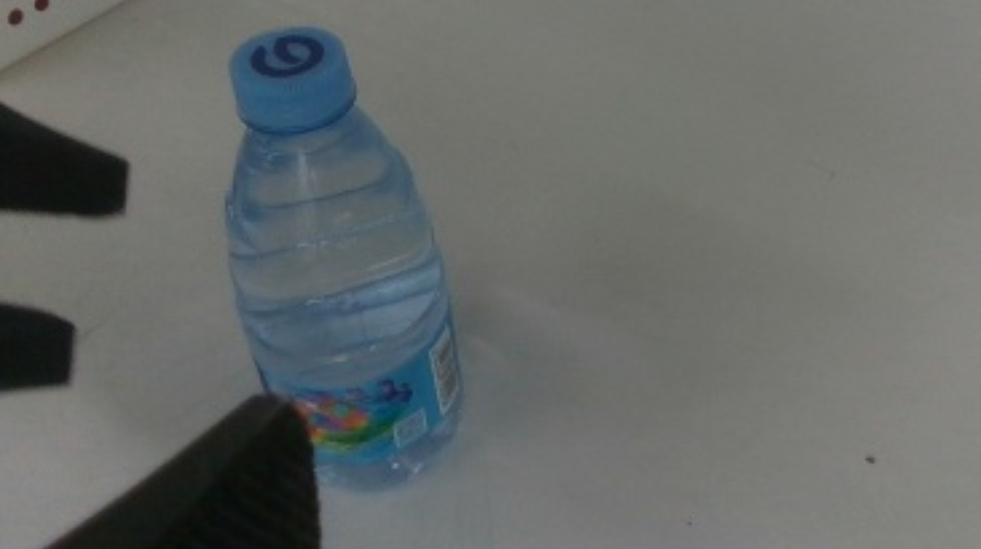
Operator: What would you say the width of the blue cap is?
A. 30mm
B. 140mm
C. 14mm
D. 65mm
Robot: A.
Operator: What is the depth value of the blue cap?
A. 158mm
B. 619mm
C. 313mm
Robot: C.
